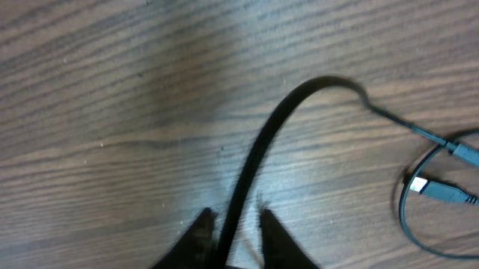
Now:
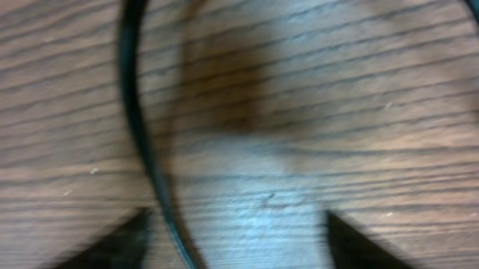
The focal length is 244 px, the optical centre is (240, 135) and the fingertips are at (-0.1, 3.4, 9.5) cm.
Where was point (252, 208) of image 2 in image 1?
[211, 158]
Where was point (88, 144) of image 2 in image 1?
[95, 127]
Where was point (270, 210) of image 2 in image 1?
[223, 159]
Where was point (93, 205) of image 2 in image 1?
[103, 169]
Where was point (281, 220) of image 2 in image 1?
[231, 165]
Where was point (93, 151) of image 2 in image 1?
[100, 131]
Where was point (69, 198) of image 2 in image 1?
[86, 166]
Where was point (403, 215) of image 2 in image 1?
[310, 152]
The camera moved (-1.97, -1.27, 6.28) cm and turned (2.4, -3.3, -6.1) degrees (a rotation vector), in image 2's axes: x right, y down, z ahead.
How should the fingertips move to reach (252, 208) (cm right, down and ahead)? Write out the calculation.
Same point in image 1: (211, 158)
Lens distortion: small
Without the rotation = (211, 158) rotated by (-2.4, 3.3, 6.1) degrees = (222, 166)
Disparity in y = 166 − 208 = -42 px
Pixels from centre = 166 − 135 = 31 px
Depth = (focal length × move down − pixels from centre × move ahead) ÷ disparity = (244 × (-1.27) − 31 × 6.28) ÷ (-42) = (-309.88 − 194.68) ÷ (-42) = -504.56 ÷ (-42) = 12.0 cm
Right of the camera = (x − centre x) × depth ÷ focal length = (252 − 240) × 12.0 ÷ 244 = 0.6 cm
Down from the camera = (y − centre y) × depth ÷ focal length = (208 − 135) × 12.0 ÷ 244 = 3.6 cm
From the fingertips = (right, down, depth) − fingertips = (0.6, 3.6, 12.0) − (-0.1, 3.4, 9.5) = (0.7, 0.2, 2.5) cm
Between the fingers? no
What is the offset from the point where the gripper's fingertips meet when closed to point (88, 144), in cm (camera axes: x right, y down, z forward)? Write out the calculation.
Same point in image 1: (95, 127)
Lens distortion: small
Without the rotation = (95, 127) rotated by (-2.4, 3.3, 6.1) degrees = (115, 123)
Disparity in x = 115 − 88 = 27 px
Pixels from centre = 115 − 240 = -125 px
Depth = (focal length × move right − pixels from centre × move ahead) ÷ disparity = (244 × (-1.97) − (-125) × 6.28) ÷ 27 = (-480.68 − (-785)) ÷ 27 = 304.32 ÷ 27 = 11.3 cm
Right of the camera = (x − centre x) × depth ÷ focal length = (88 − 240) × 11.3 ÷ 244 = -7.0 cm
Down from the camera = (y − centre y) × depth ÷ focal length = (144 − 135) × 11.3 ÷ 244 = 0.4 cm
From the fingertips = (right, down, depth) − fingertips = (-7.0, 0.4, 11.3) − (-0.1, 3.4, 9.5) = (-6.9, -3.0, 1.8) cm
Between the fingers? no
